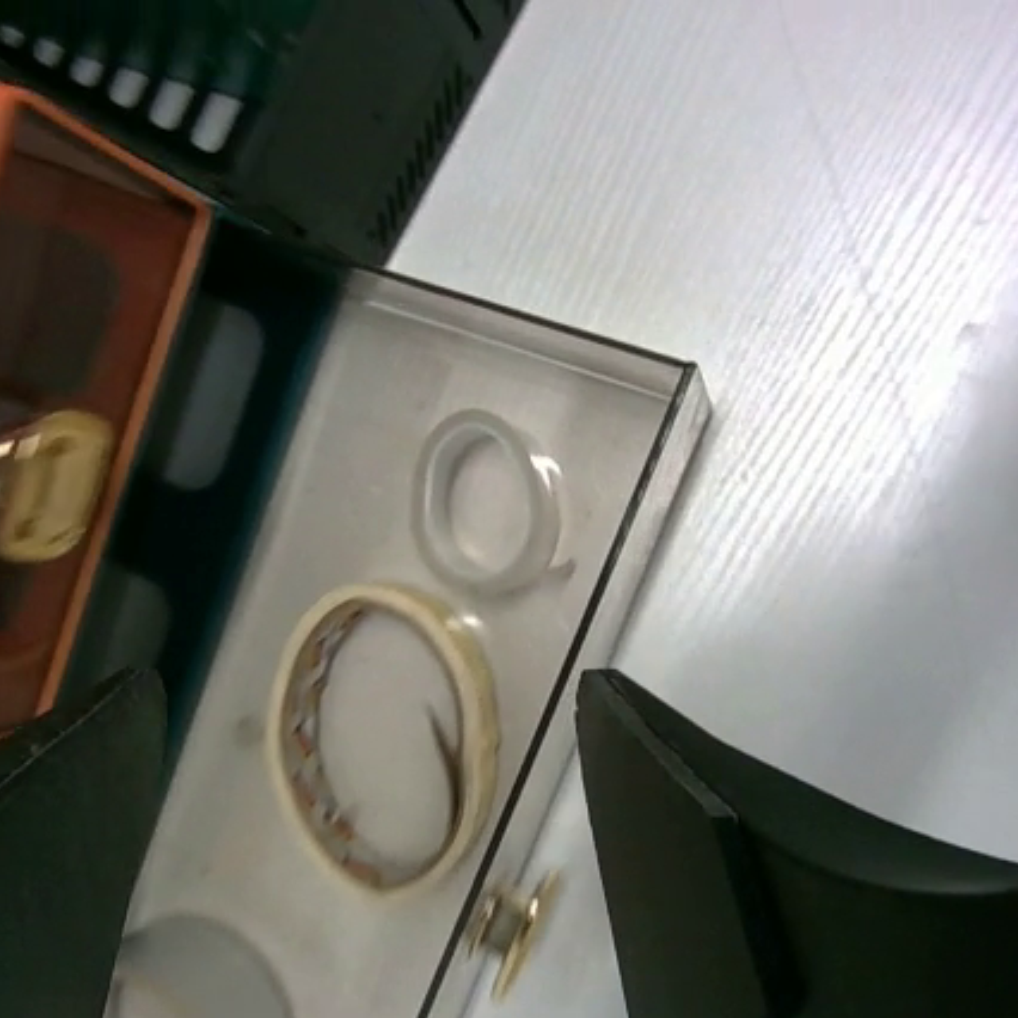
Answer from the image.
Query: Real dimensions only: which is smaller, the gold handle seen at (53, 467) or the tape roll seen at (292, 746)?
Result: gold handle
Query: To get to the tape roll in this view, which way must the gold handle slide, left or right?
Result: right
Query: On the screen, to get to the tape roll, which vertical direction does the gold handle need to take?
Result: down
